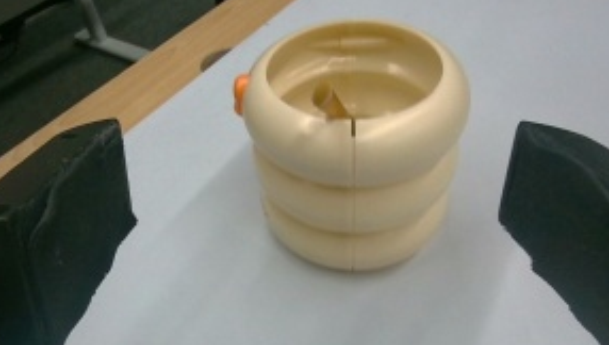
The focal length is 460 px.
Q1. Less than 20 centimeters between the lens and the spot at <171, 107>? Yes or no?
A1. no

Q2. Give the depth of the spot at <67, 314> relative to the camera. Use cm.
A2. roughly 7 centimeters

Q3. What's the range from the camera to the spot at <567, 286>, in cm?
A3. roughly 8 centimeters

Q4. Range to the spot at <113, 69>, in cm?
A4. roughly 171 centimeters

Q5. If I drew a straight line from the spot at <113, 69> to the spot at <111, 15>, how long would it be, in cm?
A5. roughly 46 centimeters

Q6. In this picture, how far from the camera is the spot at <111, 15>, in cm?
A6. roughly 202 centimeters

